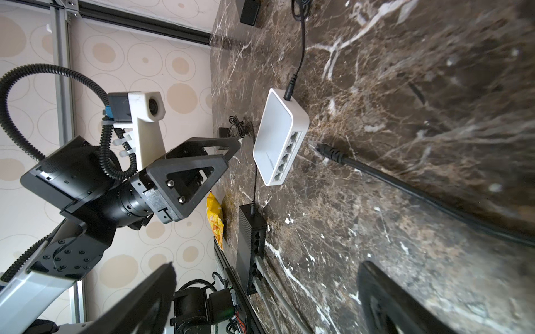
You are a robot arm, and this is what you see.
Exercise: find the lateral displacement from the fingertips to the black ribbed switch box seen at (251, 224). Roughly 2.3 cm to the left.
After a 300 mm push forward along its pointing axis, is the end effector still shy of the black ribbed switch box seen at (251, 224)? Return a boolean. False
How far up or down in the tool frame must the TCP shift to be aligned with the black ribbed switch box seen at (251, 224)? Move the gripper 12.9 cm down.
